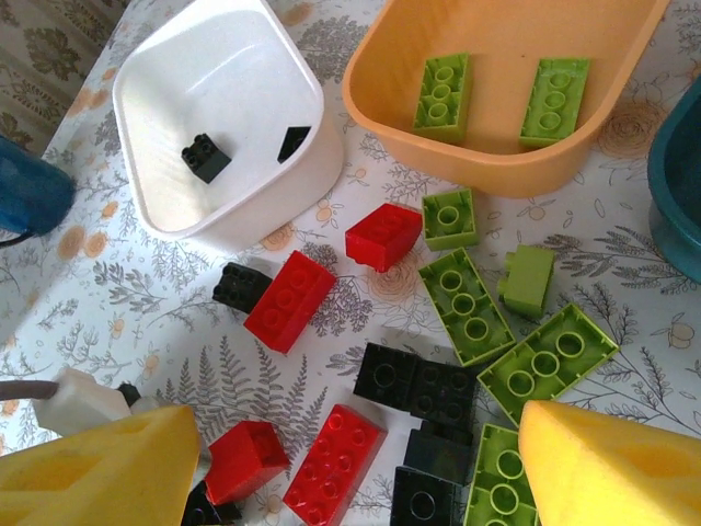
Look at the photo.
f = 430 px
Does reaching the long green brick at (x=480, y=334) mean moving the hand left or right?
right
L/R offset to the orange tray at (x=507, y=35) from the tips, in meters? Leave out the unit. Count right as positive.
0.117
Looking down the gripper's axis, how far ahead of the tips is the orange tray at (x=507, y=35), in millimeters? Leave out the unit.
292
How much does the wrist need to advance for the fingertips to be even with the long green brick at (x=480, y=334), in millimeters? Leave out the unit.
130
